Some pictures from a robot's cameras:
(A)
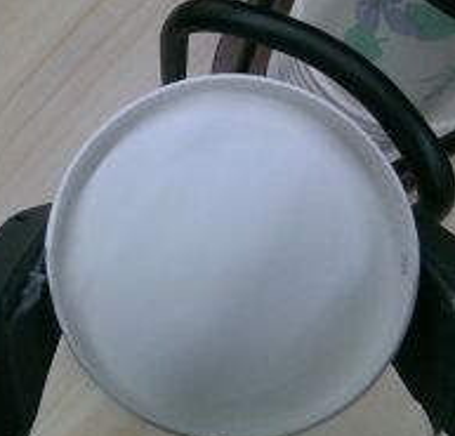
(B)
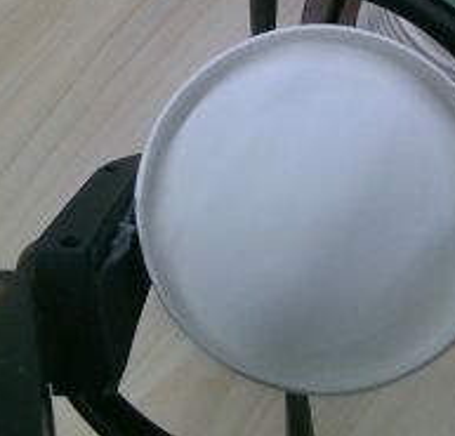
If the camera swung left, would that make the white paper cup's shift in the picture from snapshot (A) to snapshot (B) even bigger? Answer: yes
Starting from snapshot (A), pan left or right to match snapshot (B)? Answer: left
